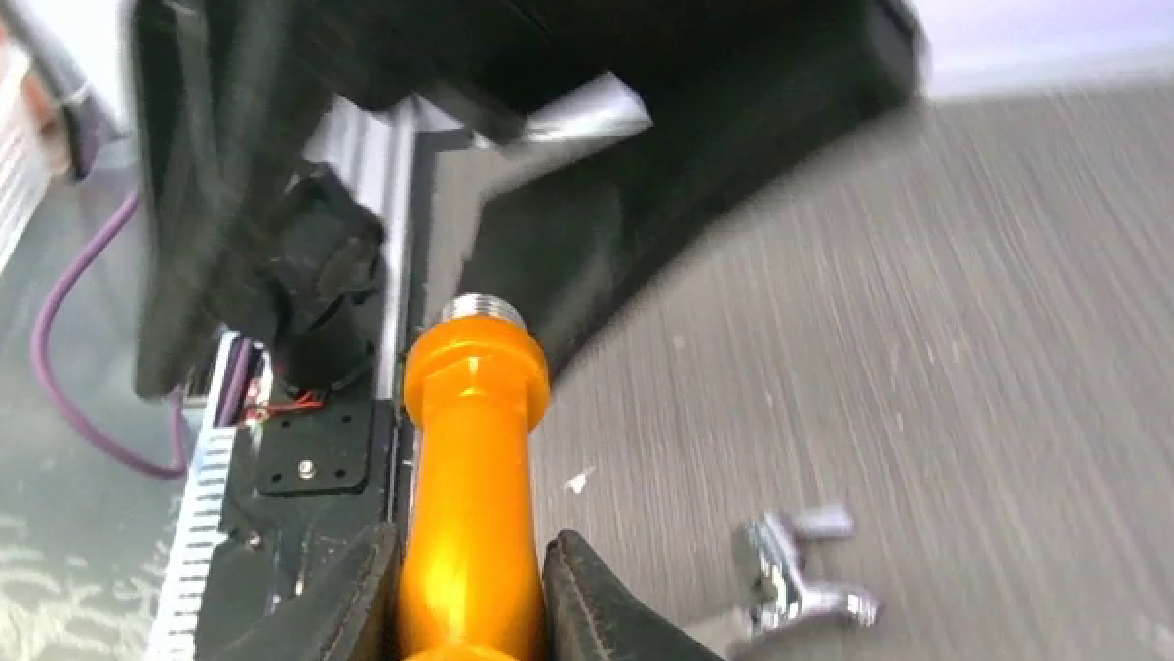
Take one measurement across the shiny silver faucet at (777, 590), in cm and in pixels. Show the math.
Real span ~ 5.9 cm
Edge pixels: (759, 517), (787, 631)
Span in the image = sqrt((787 - 759)**2 + (631 - 517)**2) = 117 px
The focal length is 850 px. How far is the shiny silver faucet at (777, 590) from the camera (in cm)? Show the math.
Distance from the camera = focal length * real span / span in the image = 850 * 5.9 / 117 = 42.9 cm
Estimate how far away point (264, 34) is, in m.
0.12
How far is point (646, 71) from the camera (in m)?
0.16
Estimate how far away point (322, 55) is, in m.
0.12
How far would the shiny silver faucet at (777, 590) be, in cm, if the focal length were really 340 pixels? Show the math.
Distance from the camera = focal length * real span / span in the image = 340 * 5.9 / 117 = 17.1 cm
